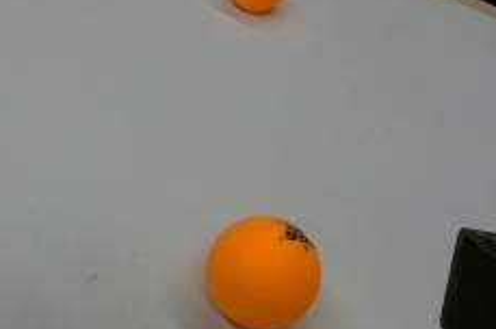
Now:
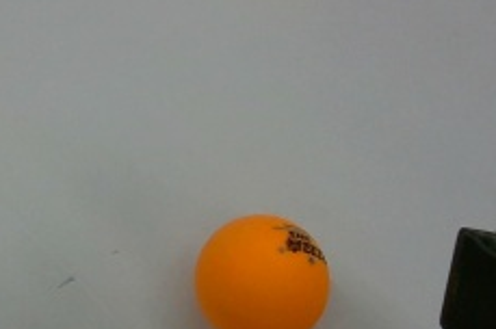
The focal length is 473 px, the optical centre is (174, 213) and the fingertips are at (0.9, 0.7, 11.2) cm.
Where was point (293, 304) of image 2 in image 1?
[291, 284]
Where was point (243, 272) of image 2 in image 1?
[249, 257]
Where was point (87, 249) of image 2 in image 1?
[106, 252]
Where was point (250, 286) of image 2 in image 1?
[255, 269]
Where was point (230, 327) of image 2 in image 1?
[237, 307]
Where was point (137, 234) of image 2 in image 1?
[150, 240]
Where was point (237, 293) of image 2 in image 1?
[244, 275]
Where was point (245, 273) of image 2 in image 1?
[251, 258]
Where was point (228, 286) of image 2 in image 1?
[234, 271]
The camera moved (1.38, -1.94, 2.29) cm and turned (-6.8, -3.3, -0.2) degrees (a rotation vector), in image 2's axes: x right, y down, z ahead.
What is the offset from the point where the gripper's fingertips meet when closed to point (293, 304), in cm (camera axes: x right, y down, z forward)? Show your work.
Same point in image 1: (291, 284)
Lens distortion: small
Without the rotation = (291, 284) rotated by (6.8, 3.3, 0.2) degrees = (319, 228)
Shift in y = 228 - 304 = -76 px
Pixels from centre = 228 - 213 = 15 px
Depth = (focal length · move down - pixels from centre · move ahead) / shift = (473 · (-1.94) - 15 · 2.29) / (-76) = (-917.62 - 34.35) / (-76) = -951.97 / (-76) = 12.5 cm
Right of the camera = (x - centre x) · depth / focal length = (293 - 174) · 12.5 / 473 = 3.1 cm
Down from the camera = (y - centre y) · depth / focal length = (304 - 213) · 12.5 / 473 = 2.4 cm
From the fingertips = (right, down, depth) - fingertips = (3.1, 2.4, 12.5) - (0.9, 0.7, 11.2) = (2.2, 1.7, 1.3) cm
Between the fingers? no
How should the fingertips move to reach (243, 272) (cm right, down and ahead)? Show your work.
Same point in image 1: (249, 257)
Lens distortion: small
Without the rotation = (249, 257) rotated by (6.8, 3.3, 0.2) degrees = (277, 201)
Shift in y = 201 - 272 = -71 px
Pixels from centre = 201 - 213 = -12 px
Depth = (focal length · move down - pixels from centre · move ahead) / shift = (473 · (-1.94) - (-12) · 2.29) / (-71) = (-917.62 - (-27.48)) / (-71) = -890.14 / (-71) = 12.5 cm
Right of the camera = (x - centre x) · depth / focal length = (243 - 174) · 12.5 / 473 = 1.8 cm
Down from the camera = (y - centre y) · depth / focal length = (272 - 213) · 12.5 / 473 = 1.6 cm
From the fingertips = (right, down, depth) - fingertips = (1.8, 1.6, 12.5) - (0.9, 0.7, 11.2) = (0.9, 0.9, 1.3) cm
Between the fingers? maybe
